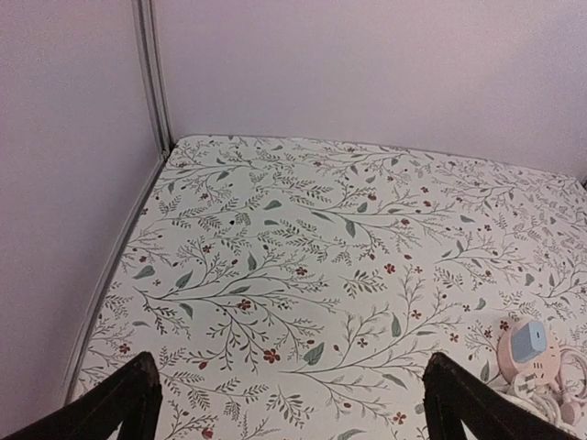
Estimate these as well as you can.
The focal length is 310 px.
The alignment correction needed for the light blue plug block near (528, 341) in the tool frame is 282 millimetres right and 165 millimetres down.
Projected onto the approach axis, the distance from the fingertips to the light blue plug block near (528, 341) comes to 127 millimetres.
